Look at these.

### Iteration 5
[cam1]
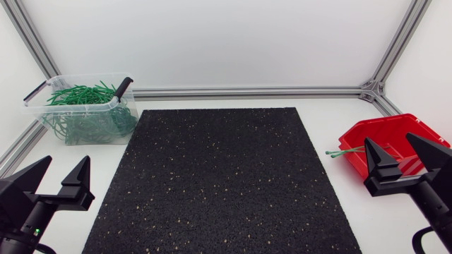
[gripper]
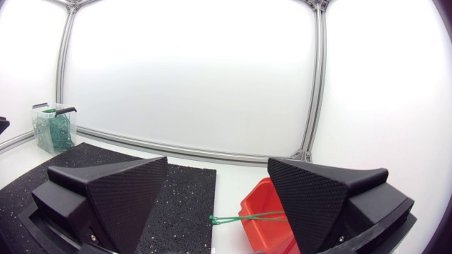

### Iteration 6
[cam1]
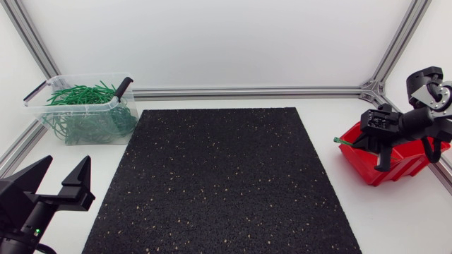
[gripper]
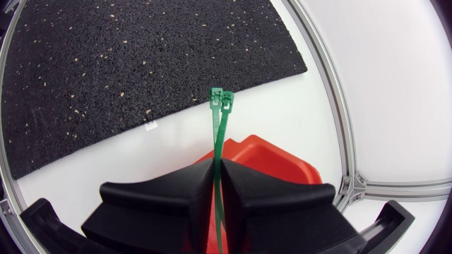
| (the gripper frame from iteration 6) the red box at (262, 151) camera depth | 14.5 cm |

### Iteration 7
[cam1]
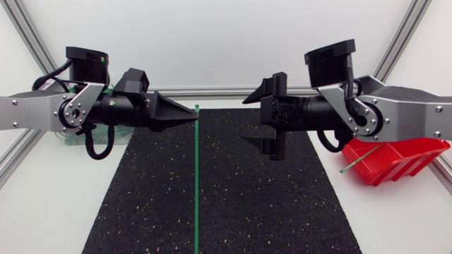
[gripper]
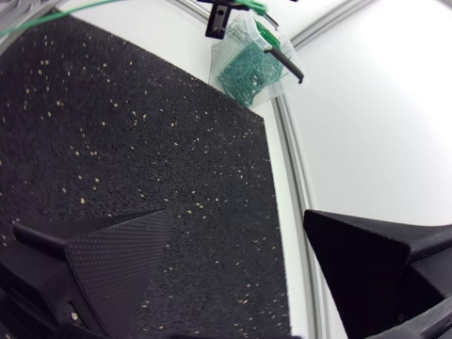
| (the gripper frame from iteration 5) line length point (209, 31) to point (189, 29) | 8.0 cm |
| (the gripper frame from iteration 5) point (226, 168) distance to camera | 59.4 cm |
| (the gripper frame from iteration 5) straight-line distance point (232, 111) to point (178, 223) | 44.7 cm |
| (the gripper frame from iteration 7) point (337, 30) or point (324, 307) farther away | point (337, 30) |
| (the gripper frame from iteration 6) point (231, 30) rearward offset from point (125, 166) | 6.8 cm |
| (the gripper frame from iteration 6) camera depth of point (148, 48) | 17.5 cm |
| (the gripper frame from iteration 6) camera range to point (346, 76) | 31.0 cm |
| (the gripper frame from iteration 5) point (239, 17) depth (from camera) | 52.9 cm |
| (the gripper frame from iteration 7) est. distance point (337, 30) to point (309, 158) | 49.7 cm |
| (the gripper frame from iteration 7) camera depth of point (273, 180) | 47.2 cm |
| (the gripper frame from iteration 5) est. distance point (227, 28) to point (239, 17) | 7.2 cm |
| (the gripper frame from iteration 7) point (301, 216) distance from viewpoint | 48.3 cm |
